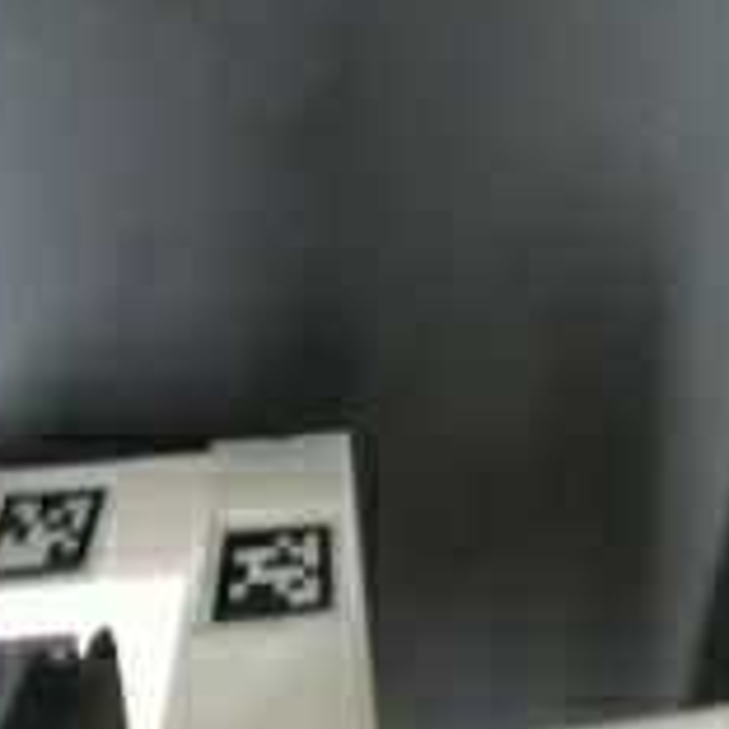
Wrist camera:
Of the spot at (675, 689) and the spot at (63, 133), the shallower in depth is the spot at (63, 133).
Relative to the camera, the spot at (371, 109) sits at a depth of 153 millimeters.
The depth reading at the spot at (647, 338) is 167 millimeters.
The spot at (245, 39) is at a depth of 149 millimeters.
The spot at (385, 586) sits 171 millimeters from the camera.
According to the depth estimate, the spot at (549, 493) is 171 millimeters from the camera.
